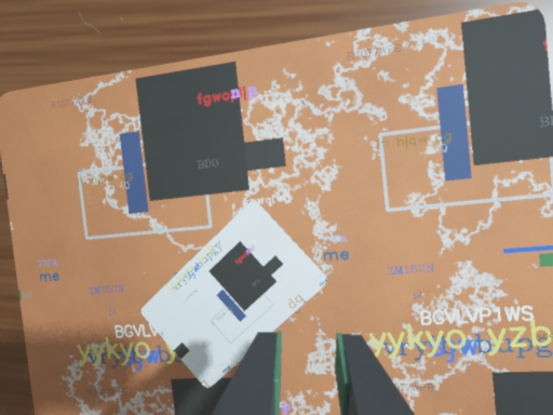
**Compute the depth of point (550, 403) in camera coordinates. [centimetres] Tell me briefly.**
Depth: 18.4 cm.

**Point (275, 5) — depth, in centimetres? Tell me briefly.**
Somewhere near 19.9 cm.

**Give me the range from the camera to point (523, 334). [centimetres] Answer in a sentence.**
The camera is 18.4 cm from point (523, 334).

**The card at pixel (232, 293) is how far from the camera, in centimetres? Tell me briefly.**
20.8 cm.

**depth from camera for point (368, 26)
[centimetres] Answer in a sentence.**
I'd say 19.2 cm.

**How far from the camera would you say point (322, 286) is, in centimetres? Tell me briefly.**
Roughly 19.9 cm from the viewpoint.

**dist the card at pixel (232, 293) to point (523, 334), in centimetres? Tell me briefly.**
Straight line: 13.4 cm.

